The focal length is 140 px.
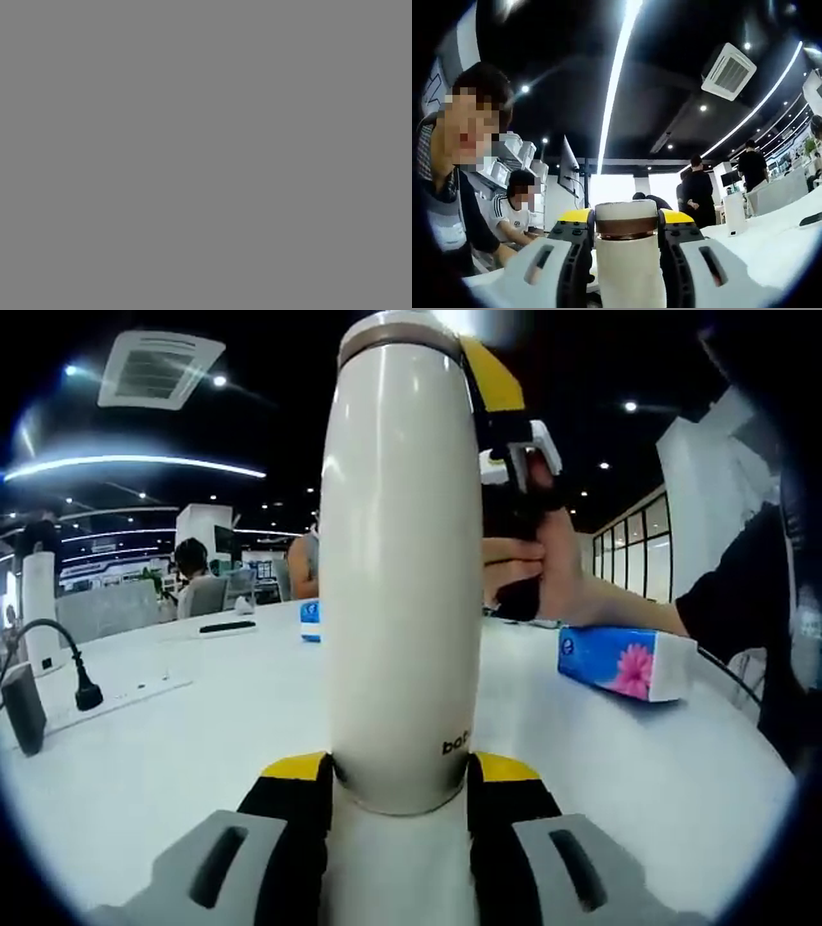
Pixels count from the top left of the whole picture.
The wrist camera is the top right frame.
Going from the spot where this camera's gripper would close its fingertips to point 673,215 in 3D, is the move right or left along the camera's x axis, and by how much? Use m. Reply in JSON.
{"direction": "right", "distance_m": 0.027}

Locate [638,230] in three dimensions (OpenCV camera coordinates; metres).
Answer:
(0.012, 0.062, 0.090)

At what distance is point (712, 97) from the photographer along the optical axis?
223.6cm

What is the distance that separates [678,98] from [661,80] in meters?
0.554

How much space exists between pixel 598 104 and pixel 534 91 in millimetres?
1296

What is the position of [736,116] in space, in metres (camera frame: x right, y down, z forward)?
(3.073, -0.884, 2.635)

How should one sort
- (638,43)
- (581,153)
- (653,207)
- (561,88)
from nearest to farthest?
(653,207) < (638,43) < (561,88) < (581,153)

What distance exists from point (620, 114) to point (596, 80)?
0.908 m

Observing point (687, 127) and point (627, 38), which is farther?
point (687, 127)

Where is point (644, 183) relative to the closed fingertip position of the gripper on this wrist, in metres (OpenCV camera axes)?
(0.760, 1.194, 4.691)

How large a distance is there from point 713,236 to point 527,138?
4.127 m

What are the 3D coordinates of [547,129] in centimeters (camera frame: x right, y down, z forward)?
(-184.2, -47.7, 287.6)

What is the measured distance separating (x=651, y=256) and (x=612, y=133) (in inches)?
124.35

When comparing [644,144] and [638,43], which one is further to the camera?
[644,144]

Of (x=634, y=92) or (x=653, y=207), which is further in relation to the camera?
(x=634, y=92)

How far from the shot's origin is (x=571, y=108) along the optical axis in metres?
2.431

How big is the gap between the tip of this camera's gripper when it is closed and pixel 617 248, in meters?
0.050

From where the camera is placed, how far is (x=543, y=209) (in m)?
2.898

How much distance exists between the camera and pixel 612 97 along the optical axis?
189.2 centimetres

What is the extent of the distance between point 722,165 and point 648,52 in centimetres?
490.4

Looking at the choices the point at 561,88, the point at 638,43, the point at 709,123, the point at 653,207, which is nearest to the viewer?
the point at 653,207

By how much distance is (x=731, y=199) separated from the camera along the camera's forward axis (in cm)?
45.0

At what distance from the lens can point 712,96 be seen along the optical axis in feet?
7.224

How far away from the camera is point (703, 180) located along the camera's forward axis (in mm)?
1659

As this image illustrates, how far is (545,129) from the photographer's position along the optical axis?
2.843m

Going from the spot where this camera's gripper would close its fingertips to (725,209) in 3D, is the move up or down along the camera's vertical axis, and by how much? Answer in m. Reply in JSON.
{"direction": "down", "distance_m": 0.227}

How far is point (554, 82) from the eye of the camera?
1.889 meters
